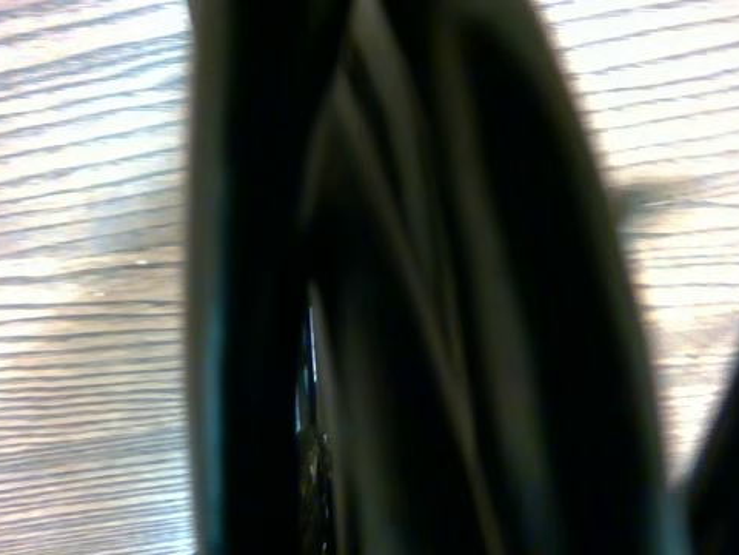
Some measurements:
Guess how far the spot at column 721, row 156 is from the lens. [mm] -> 205 mm.
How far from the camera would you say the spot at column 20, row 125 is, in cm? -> 16.4 cm.
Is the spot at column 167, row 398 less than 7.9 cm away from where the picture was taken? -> No.
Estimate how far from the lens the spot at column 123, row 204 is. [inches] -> 6.9 in.
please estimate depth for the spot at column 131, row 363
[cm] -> 18.9 cm.
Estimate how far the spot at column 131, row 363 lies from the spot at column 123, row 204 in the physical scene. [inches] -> 2.4 in.
